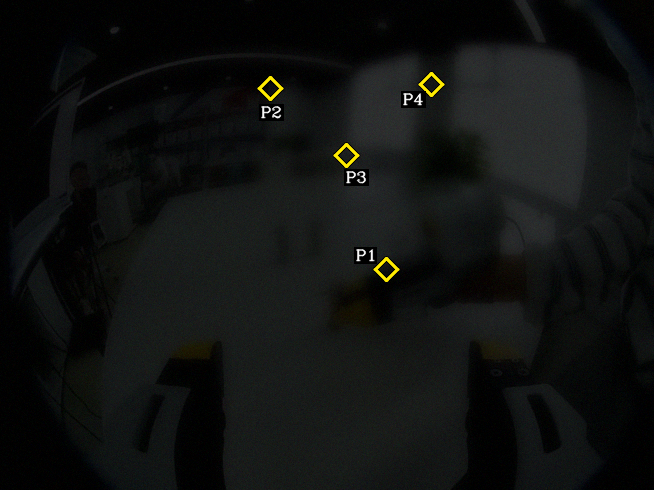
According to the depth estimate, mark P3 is 3.2 m from the camera.
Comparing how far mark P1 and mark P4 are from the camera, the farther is mark P4.
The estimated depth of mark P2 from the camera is 3.9 m.
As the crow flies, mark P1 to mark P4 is 3.2 m.
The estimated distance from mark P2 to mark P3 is 3.1 m.
